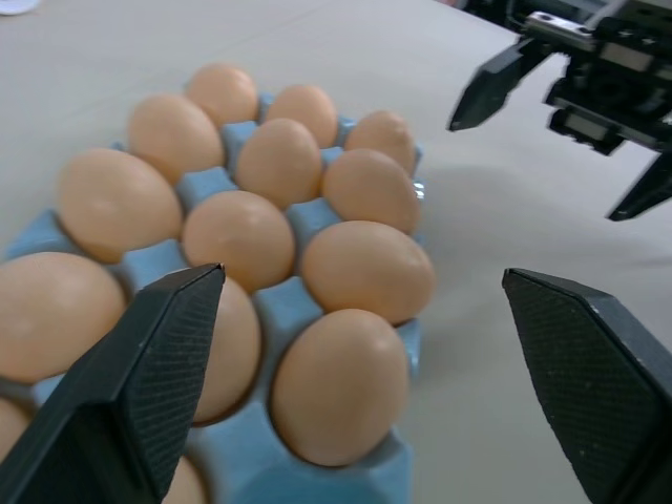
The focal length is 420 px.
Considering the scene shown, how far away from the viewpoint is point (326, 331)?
12.6 cm

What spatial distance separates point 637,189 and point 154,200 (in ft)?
0.612

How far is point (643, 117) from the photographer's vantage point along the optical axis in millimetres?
193

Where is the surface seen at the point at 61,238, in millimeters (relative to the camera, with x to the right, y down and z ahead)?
(-98, -5, 146)

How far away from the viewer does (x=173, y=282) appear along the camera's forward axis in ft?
0.261

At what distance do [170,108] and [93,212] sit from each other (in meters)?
0.062

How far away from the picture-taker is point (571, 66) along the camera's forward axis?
20.1 cm

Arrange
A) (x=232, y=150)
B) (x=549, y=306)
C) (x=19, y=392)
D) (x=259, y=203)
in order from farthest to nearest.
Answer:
1. (x=232, y=150)
2. (x=259, y=203)
3. (x=19, y=392)
4. (x=549, y=306)

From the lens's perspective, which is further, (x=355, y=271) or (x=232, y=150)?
(x=232, y=150)

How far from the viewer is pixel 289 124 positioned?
0.186 metres

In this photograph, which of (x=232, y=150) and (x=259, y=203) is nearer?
(x=259, y=203)

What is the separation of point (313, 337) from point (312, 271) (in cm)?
2.9

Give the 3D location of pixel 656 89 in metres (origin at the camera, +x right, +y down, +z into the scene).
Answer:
(0.145, -0.074, 0.185)

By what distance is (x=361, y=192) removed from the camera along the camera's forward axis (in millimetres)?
175

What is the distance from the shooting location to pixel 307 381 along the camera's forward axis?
0.118 m

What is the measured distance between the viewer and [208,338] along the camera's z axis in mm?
93

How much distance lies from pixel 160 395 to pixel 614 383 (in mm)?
71

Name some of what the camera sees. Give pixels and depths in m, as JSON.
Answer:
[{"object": "eggs", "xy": [365, 271], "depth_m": 0.143}]
